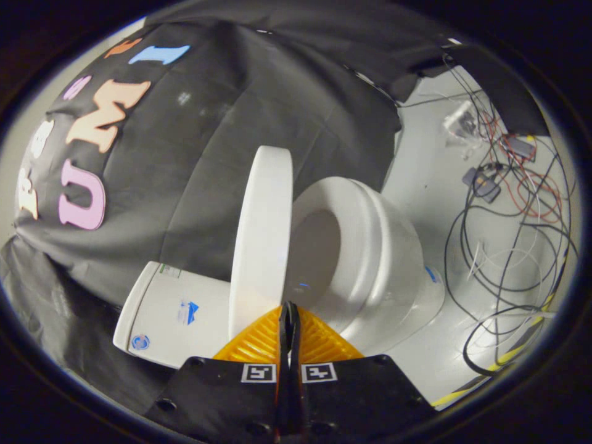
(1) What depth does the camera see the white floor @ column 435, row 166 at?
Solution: About 548mm.
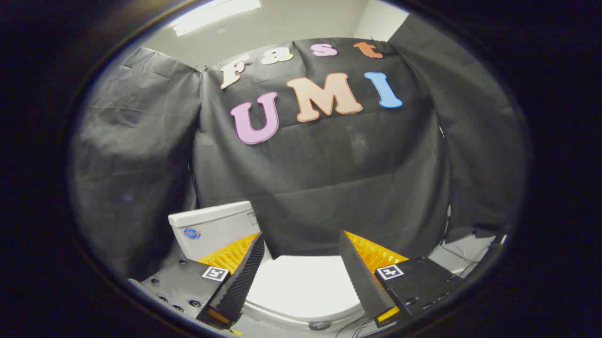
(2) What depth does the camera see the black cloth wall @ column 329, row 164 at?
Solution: About 725mm.
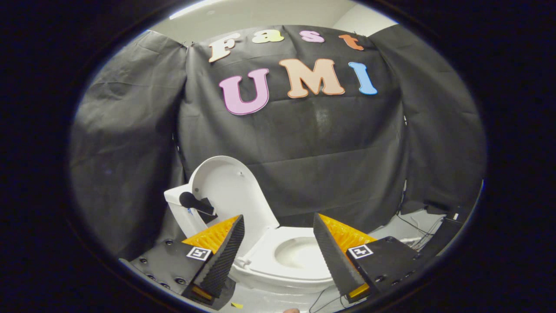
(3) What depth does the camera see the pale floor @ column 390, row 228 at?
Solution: About 729mm.
